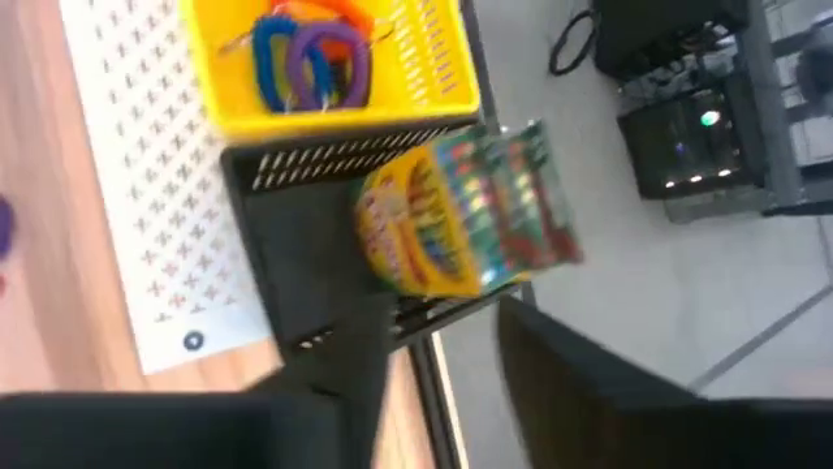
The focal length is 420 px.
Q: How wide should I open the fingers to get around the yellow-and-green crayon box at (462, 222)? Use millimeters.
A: around 74 millimeters
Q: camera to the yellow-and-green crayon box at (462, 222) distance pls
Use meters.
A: around 0.189 meters
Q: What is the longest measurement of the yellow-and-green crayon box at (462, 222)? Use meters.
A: around 0.114 meters
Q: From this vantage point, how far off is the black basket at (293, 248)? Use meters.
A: around 0.241 meters
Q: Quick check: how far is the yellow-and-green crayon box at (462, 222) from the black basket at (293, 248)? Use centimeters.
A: around 10.5 centimeters
